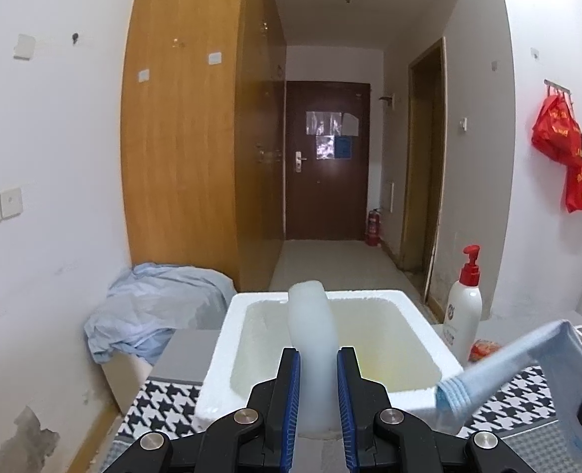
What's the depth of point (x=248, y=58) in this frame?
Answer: 143 cm.
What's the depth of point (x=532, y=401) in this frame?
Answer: 29 cm.
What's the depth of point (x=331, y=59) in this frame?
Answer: 345 cm.
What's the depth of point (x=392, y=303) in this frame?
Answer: 29 cm.
